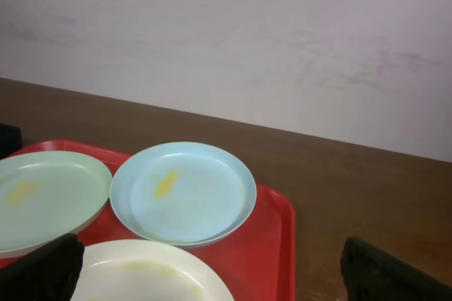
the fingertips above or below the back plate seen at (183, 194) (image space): below
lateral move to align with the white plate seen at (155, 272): 0.055 m left
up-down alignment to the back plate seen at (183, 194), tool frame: 0.135 m down
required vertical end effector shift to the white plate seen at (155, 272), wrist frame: 0.149 m down
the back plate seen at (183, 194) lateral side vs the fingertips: left
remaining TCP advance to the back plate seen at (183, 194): 0.235 m
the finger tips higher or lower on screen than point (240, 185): lower
